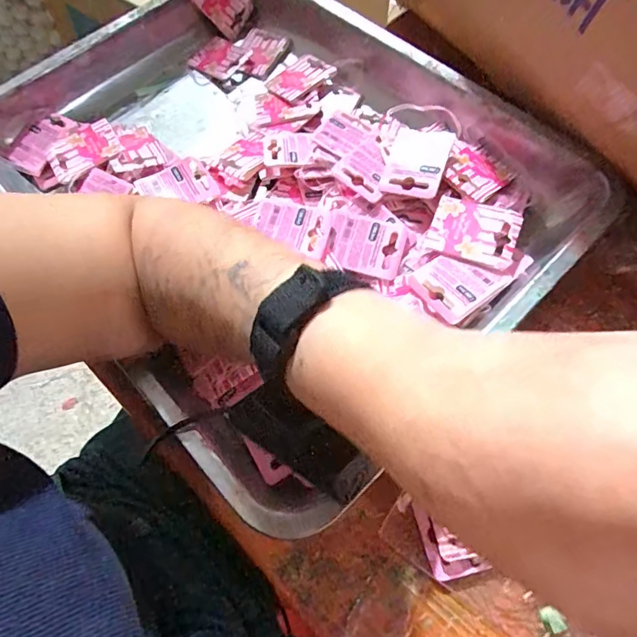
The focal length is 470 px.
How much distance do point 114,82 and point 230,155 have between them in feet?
0.479

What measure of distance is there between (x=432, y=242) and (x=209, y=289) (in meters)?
0.191

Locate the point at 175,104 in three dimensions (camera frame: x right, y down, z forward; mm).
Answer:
(-143, -214, 442)

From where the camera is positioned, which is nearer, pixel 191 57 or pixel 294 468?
pixel 294 468

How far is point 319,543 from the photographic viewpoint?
0.291 meters

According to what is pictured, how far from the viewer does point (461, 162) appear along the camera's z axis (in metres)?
0.369

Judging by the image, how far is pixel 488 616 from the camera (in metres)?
0.277

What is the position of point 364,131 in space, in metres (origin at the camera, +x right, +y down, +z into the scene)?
(0.040, -0.166, 0.403)

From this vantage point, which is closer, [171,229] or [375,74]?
[171,229]

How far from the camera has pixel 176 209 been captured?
0.260 m

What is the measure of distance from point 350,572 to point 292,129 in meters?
0.345

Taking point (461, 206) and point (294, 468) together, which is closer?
point (294, 468)

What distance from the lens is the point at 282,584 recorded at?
11.24 inches

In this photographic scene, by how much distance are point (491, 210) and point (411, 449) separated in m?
0.259

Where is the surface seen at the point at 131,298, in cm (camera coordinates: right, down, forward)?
(-10.8, -1.2, 26.2)

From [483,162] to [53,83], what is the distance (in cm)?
39.3

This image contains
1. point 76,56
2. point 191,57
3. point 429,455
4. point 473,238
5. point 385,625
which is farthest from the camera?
point 191,57

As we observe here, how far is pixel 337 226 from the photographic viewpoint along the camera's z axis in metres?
0.356

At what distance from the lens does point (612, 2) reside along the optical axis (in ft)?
0.842

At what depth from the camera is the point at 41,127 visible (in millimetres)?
397

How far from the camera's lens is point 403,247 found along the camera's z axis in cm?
35.7

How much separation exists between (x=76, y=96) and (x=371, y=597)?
1.556ft

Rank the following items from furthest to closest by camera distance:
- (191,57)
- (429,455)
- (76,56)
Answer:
(191,57) → (76,56) → (429,455)
